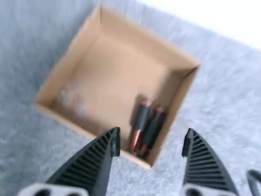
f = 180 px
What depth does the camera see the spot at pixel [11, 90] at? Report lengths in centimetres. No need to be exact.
26 centimetres
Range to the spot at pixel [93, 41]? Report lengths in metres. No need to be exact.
0.28 metres
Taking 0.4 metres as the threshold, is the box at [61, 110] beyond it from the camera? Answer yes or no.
No
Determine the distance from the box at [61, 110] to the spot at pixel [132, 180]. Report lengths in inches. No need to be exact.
5 inches
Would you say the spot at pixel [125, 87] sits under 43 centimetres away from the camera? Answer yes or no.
Yes
